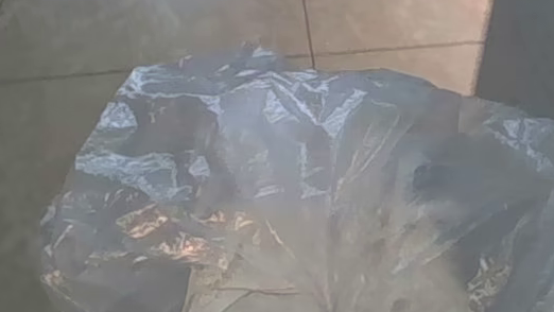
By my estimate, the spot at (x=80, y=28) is 129.9 cm from the camera.
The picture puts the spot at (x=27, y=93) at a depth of 117.1 cm.
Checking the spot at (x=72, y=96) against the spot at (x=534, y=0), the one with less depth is the spot at (x=534, y=0).
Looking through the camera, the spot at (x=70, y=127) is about 110.8 cm away.
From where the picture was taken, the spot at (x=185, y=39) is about 125.1 cm away.
